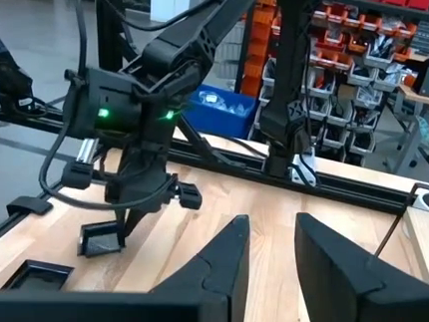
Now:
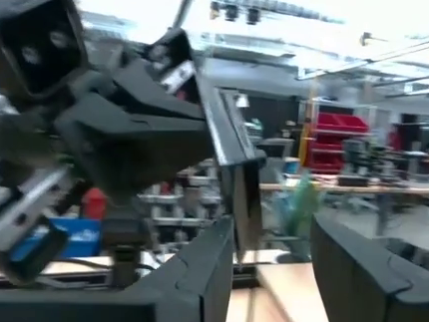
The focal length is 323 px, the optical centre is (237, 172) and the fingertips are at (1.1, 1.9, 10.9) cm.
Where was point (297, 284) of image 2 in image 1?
out of view
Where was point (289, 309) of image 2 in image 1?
[423, 252]
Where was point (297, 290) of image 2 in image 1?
out of view
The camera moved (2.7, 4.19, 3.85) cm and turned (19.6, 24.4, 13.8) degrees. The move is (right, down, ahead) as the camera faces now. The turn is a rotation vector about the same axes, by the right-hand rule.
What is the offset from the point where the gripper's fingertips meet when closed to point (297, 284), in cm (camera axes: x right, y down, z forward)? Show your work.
Match in image 1: out of view, so can't triangulate
Estimated depth ≈ 35.2 cm
Right of the camera = (x - centre x) * depth / focal length = (297 - 237) * 35.2 / 323 = 6.5 cm
Down from the camera = (y - centre y) * depth / focal length = (284 - 172) * 35.2 / 323 = 12.2 cm
Offset = (right, down, depth) - fingertips = (6.5, 12.2, 35.2) - (1.1, 1.9, 10.9) = (5.4, 10.3, 24.3) cm
Between the fingers? no
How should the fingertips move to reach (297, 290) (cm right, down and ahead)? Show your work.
Match in image 1: out of view, so can't triangulate
Estimated depth ≈ 33.9 cm
Right of the camera = (x - centre x) * depth / focal length = (297 - 237) * 33.9 / 323 = 6.3 cm
Down from the camera = (y - centre y) * depth / focal length = (290 - 172) * 33.9 / 323 = 12.4 cm
Offset = (right, down, depth) - fingertips = (6.3, 12.4, 33.9) - (1.1, 1.9, 10.9) = (5.2, 10.5, 23.0) cm
Between the fingers? no
